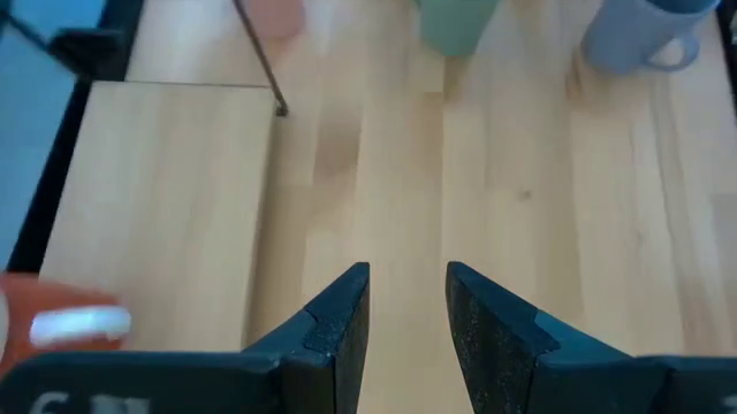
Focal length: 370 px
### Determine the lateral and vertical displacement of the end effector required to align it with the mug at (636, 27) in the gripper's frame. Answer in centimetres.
It's 24.9 cm to the right and 10.2 cm up in the gripper's frame.

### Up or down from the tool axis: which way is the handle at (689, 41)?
The gripper should go up.

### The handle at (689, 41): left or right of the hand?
The handle at (689, 41)? right.

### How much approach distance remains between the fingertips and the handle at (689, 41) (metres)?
Looks like 0.295 m.

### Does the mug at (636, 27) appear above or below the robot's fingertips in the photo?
In the photo, the mug at (636, 27) is above the robot's fingertips.

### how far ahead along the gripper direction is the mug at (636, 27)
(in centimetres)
30.7 cm in the pointing direction.

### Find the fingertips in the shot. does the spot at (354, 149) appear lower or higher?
The spot at (354, 149) is higher in the shot.

